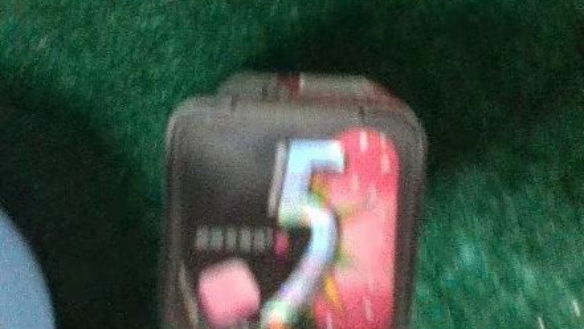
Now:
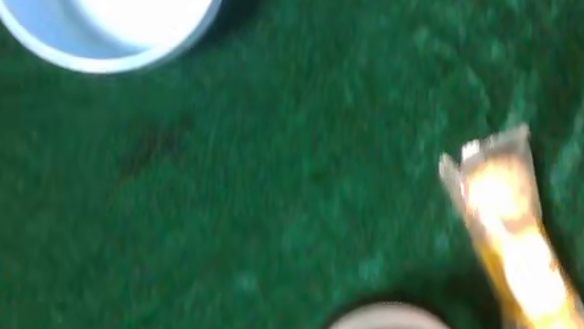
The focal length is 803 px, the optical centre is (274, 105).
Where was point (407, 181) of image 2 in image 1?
out of view
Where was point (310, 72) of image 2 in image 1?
out of view
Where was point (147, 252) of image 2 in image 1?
out of view
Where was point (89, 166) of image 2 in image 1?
out of view
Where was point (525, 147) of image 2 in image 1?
out of view
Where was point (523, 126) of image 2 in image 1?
out of view
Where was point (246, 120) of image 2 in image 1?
out of view
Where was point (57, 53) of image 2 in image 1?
out of view
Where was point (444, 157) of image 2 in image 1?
out of view
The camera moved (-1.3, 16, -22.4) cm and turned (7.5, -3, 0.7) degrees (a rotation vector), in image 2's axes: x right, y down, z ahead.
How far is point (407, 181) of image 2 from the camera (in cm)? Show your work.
In image 1: out of view, so can't triangulate
Depth: about 42.7 cm
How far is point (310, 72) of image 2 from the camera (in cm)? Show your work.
In image 1: out of view, so can't triangulate
Depth: about 43.3 cm
